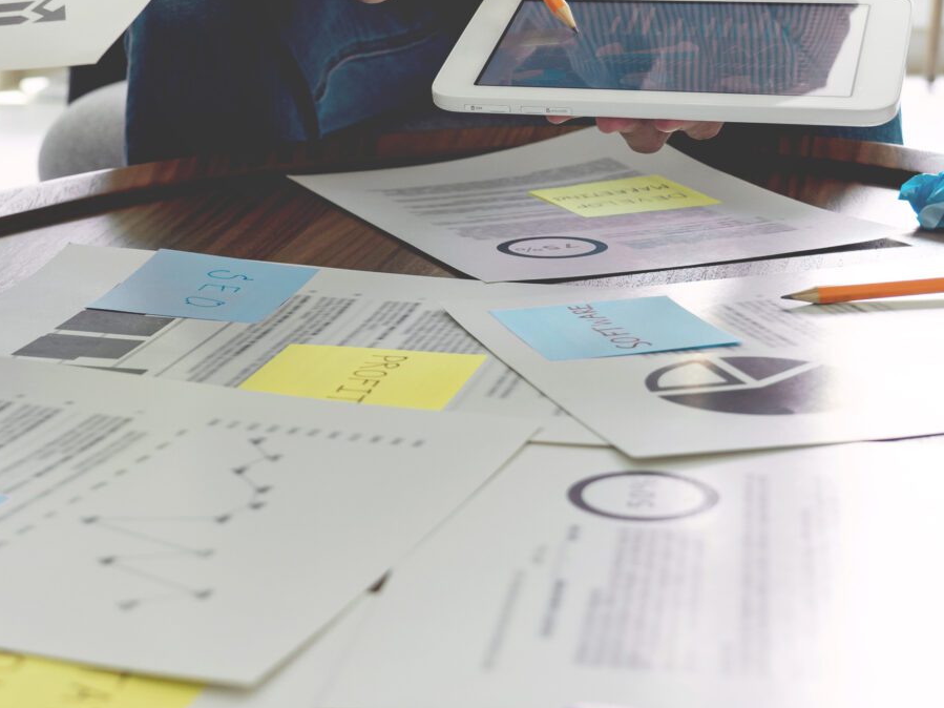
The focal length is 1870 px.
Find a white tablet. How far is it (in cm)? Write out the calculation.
Pixel: (689, 58)
Endpoints: (446, 58), (909, 53)
Size in the image = √((909 − 446)² + (58 − 53)²) = 463 px
Physical size ≈ 19.7 cm
Depth = focal length × physical size / size in the image = 1870 × 19.7 / 463 = 79.6 cm
